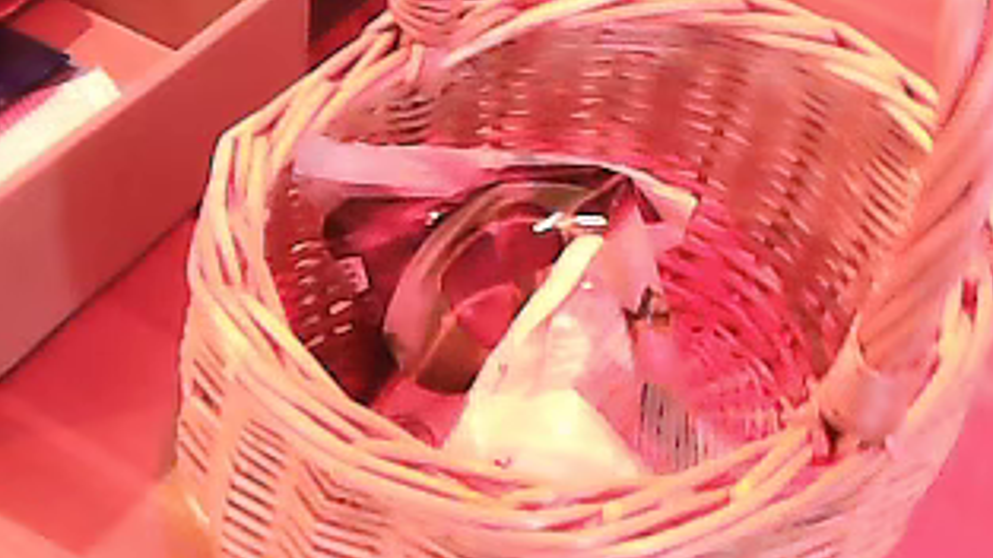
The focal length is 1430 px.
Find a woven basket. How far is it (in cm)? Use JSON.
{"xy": [835, 271], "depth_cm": 45.8}
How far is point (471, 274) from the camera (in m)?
0.38
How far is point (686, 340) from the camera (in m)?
0.48
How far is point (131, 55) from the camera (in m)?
0.56
